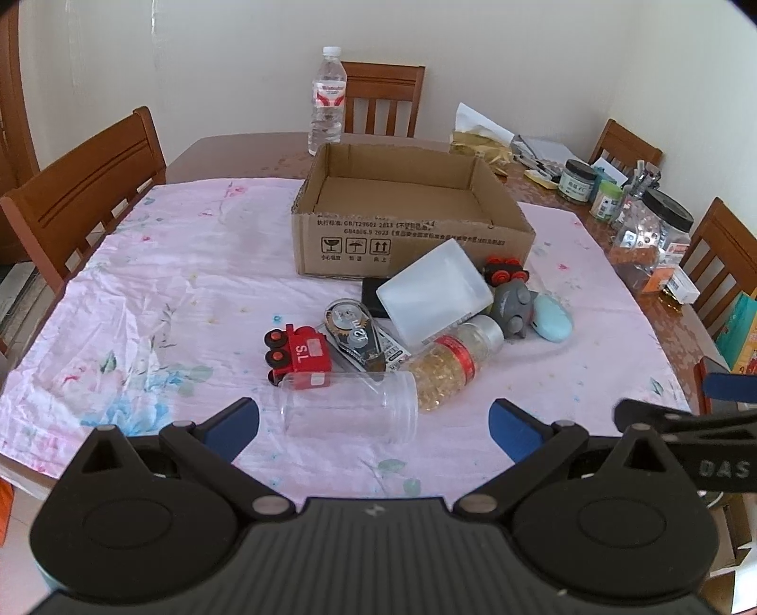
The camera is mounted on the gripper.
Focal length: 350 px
<question>which way does the cardboard box at pixel [387, 223] need to move to get to the grey toy? left or right?</question>
<answer>Right</answer>
<question>Is the white container at pixel [443, 289] more than 5 cm wide from edge to edge? True or false?</question>
<answer>True</answer>
